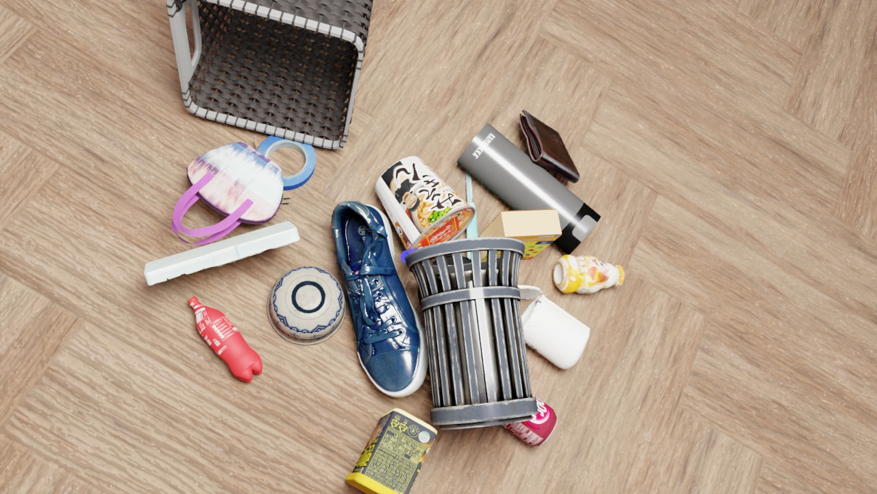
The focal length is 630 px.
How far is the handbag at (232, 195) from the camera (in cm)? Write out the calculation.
Opposite edges: (176, 203), (281, 203)
True span ≈ 14.8 cm
Apparent span = 281 - 176 = 105 px
Distance = focal length × true span / apparent span = 630 × 14.8 / 105 = 88.8 cm
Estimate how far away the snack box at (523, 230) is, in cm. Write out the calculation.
Opposite edges: (479, 236), (561, 233)
True span ≈ 12.7 cm
Apparent span = √((561 - 479)² + (236 - 233)²) = 82 px
Distance = focal length × true span / apparent span = 630 × 12.7 / 82 = 97.6 cm
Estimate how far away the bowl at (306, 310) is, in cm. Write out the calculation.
Opposite edges: (267, 305), (345, 305)
True span ≈ 11.3 cm
Apparent span = 345 - 267 = 78 px
Distance = focal length × true span / apparent span = 630 × 11.3 / 78 = 91.3 cm
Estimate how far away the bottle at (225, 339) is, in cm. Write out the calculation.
Opposite edges: (190, 298), (254, 374)
True span ≈ 13.8 cm
Apparent span = √((254 - 190)² + (374 - 298)²) = 99 px
Distance = focal length × true span / apparent span = 630 × 13.8 / 99 = 87.8 cm
